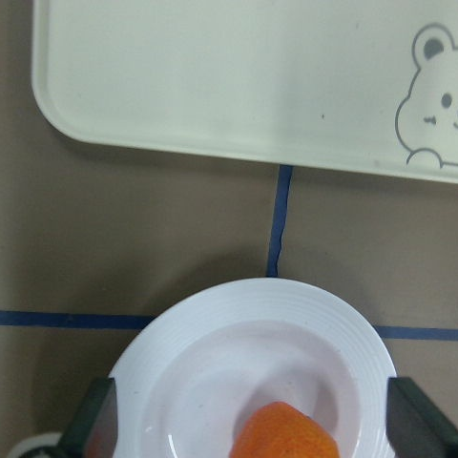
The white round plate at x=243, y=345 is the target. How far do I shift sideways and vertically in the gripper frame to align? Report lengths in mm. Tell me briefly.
Shift 10 mm to the right and 44 mm down.

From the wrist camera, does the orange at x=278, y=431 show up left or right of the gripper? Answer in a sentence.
To center on the orange at x=278, y=431, the arm must translate right.

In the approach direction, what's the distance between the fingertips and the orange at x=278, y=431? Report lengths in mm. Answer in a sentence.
The along-axis distance from the fingertips to the orange at x=278, y=431 works out to 144 mm.

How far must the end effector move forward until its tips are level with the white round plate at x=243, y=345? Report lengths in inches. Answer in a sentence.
The forward distance from the fingertips along the gripper's axis to the white round plate at x=243, y=345 is 6.2 in.

